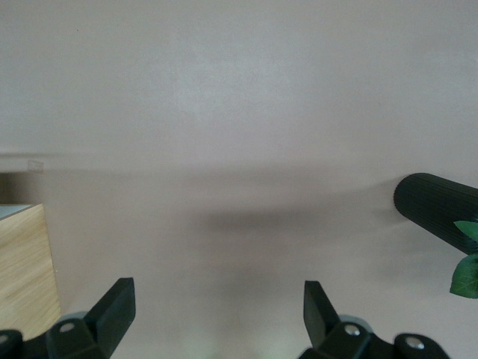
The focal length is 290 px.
(1) Left/right offset of the green leaf at (465, 276) with respect to the end effector? Tell me briefly.
Solution: I'd say 283 millimetres right.
(2) How far should I advance the hand so its fingertips are level with the green leaf at (465, 276)? Tell me briefly.
Solution: 170 millimetres in the pointing direction.
